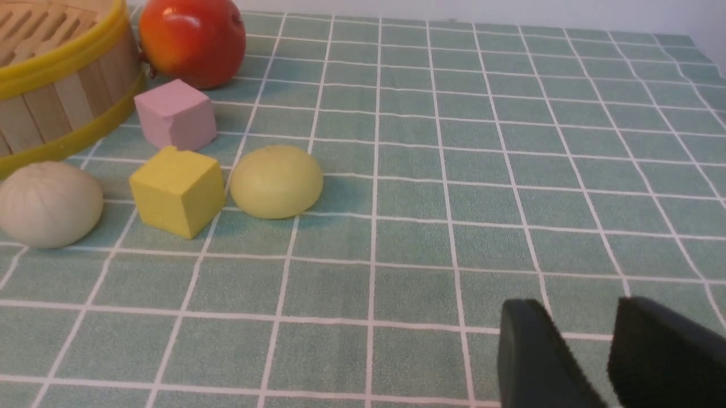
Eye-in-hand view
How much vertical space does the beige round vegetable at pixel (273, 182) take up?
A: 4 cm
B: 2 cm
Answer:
A
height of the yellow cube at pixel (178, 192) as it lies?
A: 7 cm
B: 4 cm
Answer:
B
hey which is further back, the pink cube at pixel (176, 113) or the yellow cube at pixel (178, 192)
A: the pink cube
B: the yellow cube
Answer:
A
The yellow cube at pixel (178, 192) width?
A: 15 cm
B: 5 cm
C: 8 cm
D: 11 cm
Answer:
B
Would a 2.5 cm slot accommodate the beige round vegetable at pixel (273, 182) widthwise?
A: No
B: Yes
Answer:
A
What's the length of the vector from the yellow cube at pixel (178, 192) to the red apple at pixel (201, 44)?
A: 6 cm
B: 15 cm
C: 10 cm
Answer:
B
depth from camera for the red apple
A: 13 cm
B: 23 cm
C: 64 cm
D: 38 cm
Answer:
D
